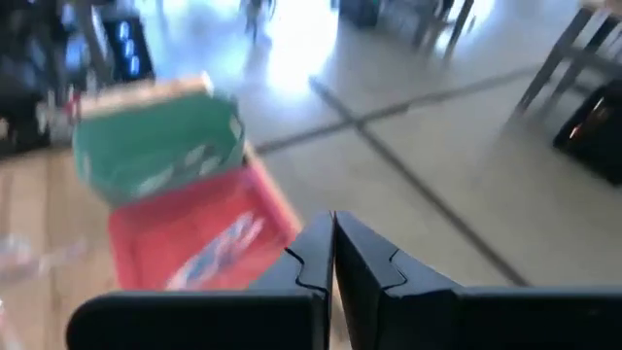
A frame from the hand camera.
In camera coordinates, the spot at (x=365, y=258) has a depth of 7.2 cm.
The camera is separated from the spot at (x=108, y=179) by 60.1 cm.
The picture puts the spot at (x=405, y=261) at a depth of 7.0 cm.
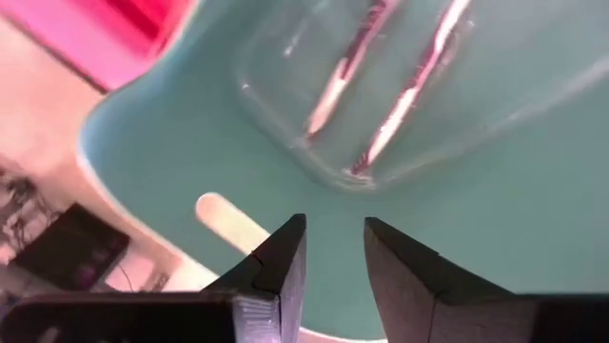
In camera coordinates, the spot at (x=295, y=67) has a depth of 20.1 cm.
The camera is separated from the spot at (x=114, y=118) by 13.8 cm.
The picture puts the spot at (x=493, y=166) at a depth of 18.0 cm.
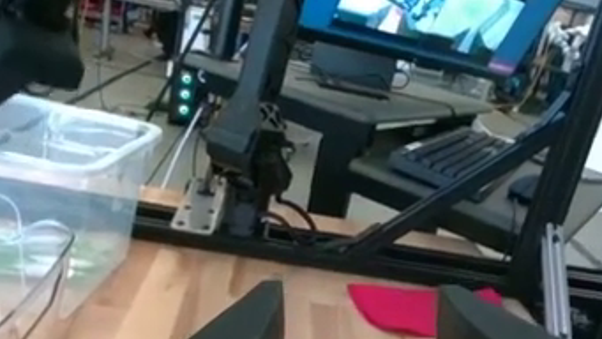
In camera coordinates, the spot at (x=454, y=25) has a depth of 113.3 cm.
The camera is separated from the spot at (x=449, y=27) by 112.8 cm.
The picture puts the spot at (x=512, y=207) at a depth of 86.5 cm.
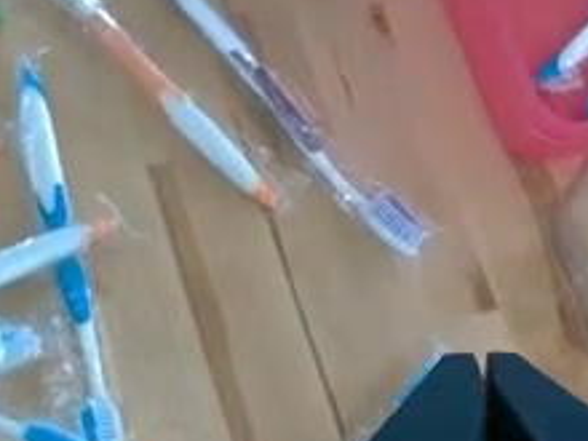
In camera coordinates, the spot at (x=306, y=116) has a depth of 41.2 cm.
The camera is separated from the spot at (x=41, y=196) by 38.9 cm.
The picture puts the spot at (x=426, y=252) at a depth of 39.9 cm.
